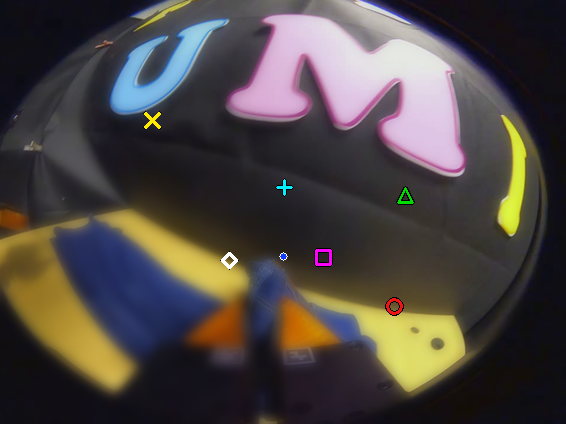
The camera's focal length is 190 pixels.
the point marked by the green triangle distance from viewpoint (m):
0.38
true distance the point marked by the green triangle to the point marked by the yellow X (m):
0.74
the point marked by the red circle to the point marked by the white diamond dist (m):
0.62
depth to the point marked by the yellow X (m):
0.42
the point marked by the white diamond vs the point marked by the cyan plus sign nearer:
point marked by the cyan plus sign
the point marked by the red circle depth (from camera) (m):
0.51
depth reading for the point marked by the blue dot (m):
0.50
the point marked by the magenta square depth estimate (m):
0.48
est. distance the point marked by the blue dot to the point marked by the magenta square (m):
0.11
